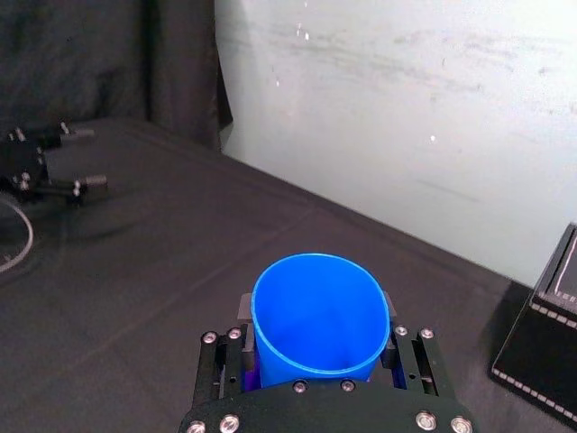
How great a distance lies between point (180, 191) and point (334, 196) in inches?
17.32

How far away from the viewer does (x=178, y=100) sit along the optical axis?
857 millimetres

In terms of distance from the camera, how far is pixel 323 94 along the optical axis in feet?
2.576

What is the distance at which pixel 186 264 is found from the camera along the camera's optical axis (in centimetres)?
39.0

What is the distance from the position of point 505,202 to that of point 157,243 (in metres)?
0.565

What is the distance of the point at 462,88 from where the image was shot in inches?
23.20

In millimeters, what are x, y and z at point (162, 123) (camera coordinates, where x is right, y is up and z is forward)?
(-323, 248, 885)

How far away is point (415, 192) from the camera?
0.720m

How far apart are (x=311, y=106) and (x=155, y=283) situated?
593 millimetres

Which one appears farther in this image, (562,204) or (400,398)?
(562,204)

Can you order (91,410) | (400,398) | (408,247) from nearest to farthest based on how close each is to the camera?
(400,398), (91,410), (408,247)

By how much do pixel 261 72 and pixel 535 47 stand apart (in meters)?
0.583

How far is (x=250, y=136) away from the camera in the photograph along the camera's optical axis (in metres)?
1.007

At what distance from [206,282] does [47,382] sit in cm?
15.2

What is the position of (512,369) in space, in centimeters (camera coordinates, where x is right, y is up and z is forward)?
(16.9, -11.3, 27.0)

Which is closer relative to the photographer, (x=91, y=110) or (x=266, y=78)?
(x=91, y=110)

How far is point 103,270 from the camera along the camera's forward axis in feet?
1.235

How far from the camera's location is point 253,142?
3.307 ft

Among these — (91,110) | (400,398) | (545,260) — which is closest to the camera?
(400,398)

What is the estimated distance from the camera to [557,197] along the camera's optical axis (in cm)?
55.3

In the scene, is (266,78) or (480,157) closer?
(480,157)

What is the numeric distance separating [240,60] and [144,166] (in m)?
0.472

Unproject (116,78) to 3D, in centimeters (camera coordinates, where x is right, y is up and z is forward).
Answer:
(-38.2, 31.2, 76.7)
